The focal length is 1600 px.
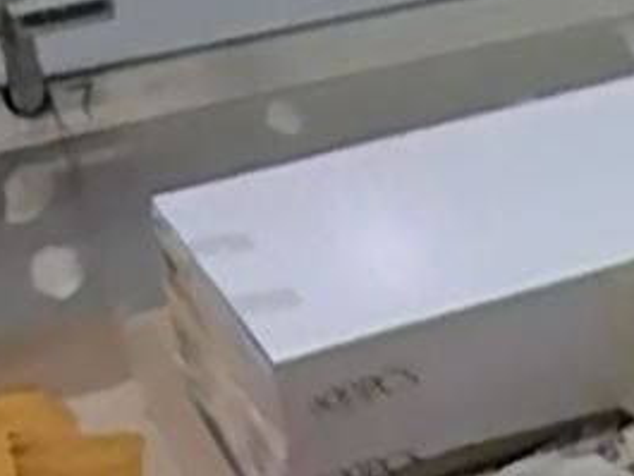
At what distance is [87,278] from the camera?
3.651 feet

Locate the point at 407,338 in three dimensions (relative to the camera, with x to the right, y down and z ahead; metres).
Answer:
(0.033, 0.036, 0.573)

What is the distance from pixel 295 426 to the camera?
57.1 centimetres

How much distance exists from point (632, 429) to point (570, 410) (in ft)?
0.096

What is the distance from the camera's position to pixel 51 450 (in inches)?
28.35

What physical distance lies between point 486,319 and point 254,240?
0.125 m

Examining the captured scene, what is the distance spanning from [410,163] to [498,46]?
579 mm

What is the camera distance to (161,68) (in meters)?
1.243

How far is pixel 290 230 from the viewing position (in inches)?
26.26

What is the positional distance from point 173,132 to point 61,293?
0.163 m

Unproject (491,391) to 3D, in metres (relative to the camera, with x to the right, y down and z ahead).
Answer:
(0.065, 0.057, 0.594)

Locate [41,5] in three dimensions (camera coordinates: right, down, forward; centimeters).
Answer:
(-19.4, -16.3, 115.4)

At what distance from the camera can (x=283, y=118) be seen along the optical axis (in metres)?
1.170

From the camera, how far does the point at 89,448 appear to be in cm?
72.2

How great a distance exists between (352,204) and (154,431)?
0.506 feet

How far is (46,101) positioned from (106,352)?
506 millimetres

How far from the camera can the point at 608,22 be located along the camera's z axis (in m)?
1.316

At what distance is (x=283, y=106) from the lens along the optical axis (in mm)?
1167
